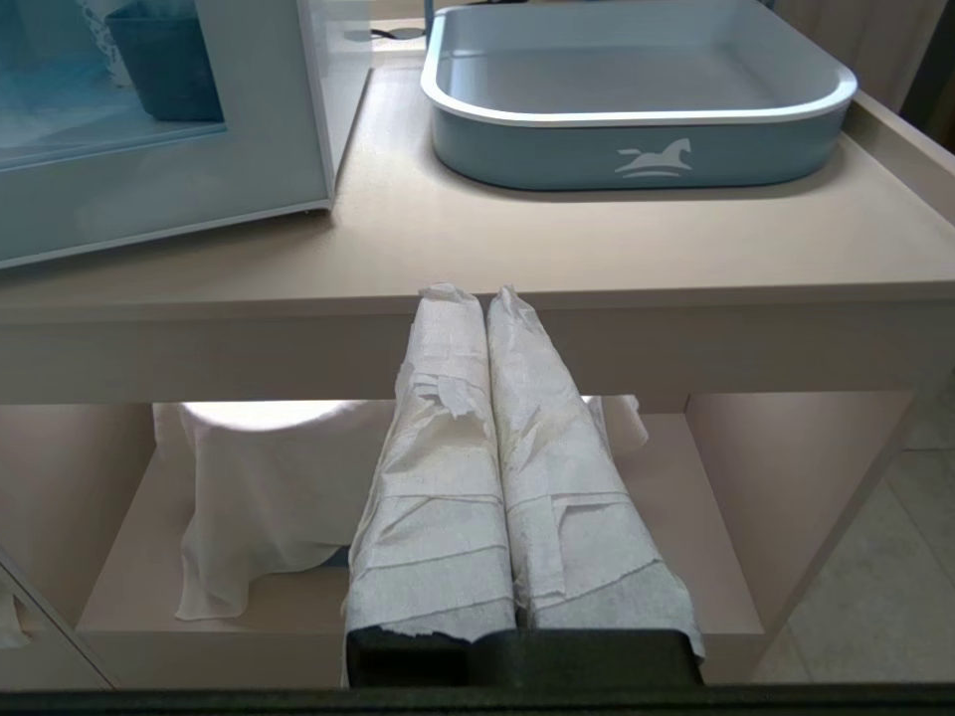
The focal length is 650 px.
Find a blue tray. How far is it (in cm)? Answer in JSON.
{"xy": [634, 148], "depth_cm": 47.9}
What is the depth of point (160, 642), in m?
0.791
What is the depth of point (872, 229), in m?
0.444
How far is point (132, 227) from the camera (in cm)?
47.7
